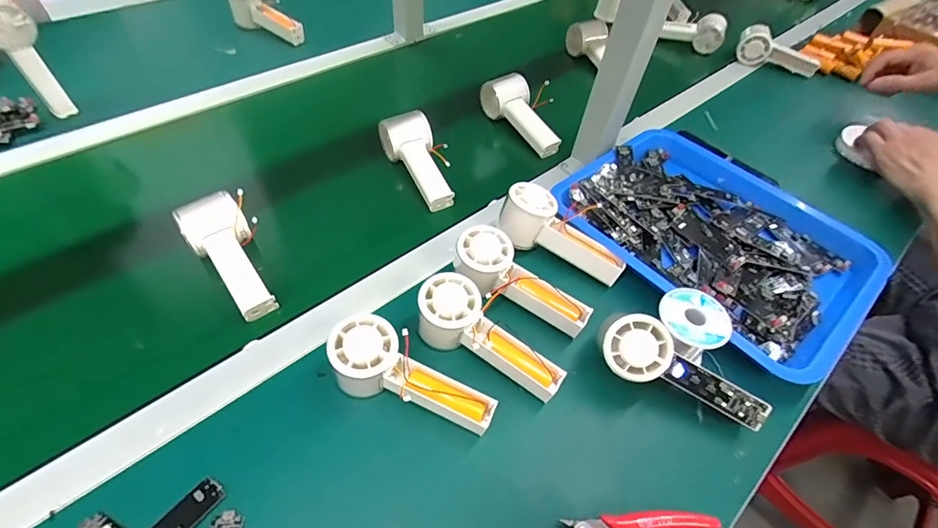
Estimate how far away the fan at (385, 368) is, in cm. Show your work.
Edge pixels: (334, 327), (482, 435)
Physical span: about 16.1 cm
Apparent span = sqrt((482 - 334)^2 + (435 - 327)^2) = 183 px
Focal length: about 440 px
Distance from the camera = focal length * physical span / apparent span = 440 * 16.1 / 183 = 38.7 cm
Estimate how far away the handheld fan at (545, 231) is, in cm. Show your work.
Edge pixels: (508, 190), (611, 286)
Physical span: about 15.9 cm
Apparent span = sqrt((611 - 508)^2 + (286 - 190)^2) = 141 px
Distance from the camera = focal length * physical span / apparent span = 440 * 15.9 / 141 = 49.6 cm
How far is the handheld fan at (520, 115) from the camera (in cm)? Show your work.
Edge pixels: (496, 78), (543, 158)
Physical span: about 13.9 cm
Apparent span = sqrt((543 - 496)^2 + (158 - 78)^2) = 93 px
Distance from the camera = focal length * physical span / apparent span = 440 * 13.9 / 93 = 65.8 cm
